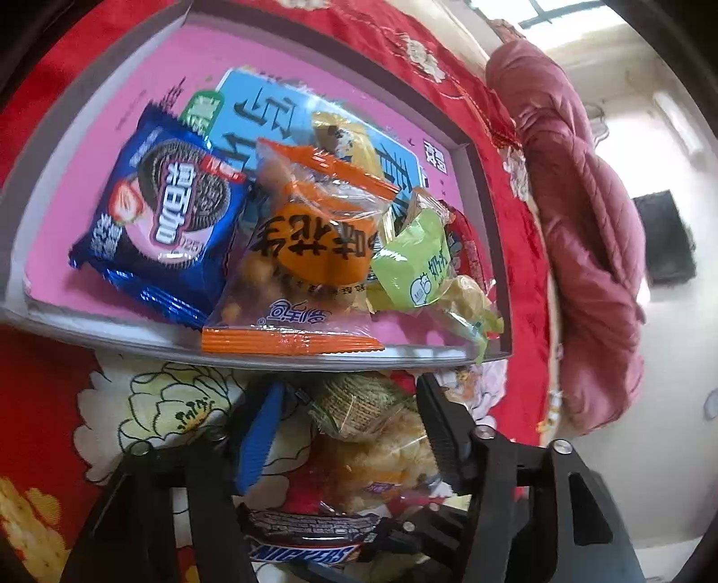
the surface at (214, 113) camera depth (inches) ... 4.2
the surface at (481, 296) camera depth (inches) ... 5.8
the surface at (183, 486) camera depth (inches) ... 2.4
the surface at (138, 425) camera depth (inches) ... 2.7
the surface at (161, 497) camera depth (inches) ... 2.0
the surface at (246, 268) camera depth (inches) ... 3.3
